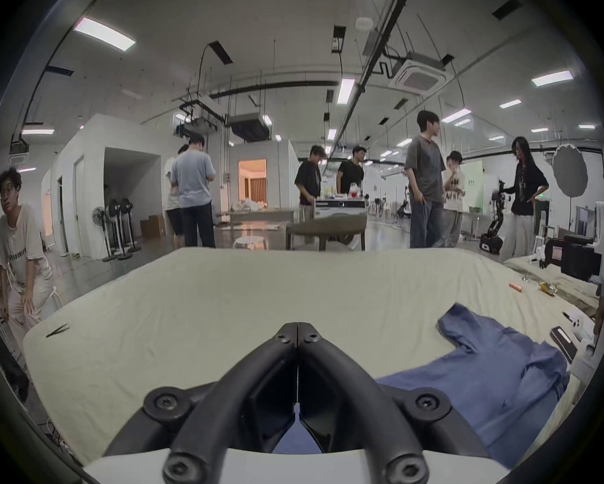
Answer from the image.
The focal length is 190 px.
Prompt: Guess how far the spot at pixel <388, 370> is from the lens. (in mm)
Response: 280 mm, roughly.

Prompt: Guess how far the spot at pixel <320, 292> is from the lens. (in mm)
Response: 591 mm, roughly.

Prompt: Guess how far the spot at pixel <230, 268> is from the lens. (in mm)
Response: 788 mm, roughly.

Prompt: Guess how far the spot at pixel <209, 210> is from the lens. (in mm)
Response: 1983 mm, roughly.

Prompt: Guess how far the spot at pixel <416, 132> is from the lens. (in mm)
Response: 6014 mm, roughly.

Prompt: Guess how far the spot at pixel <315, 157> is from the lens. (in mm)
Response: 2502 mm, roughly.

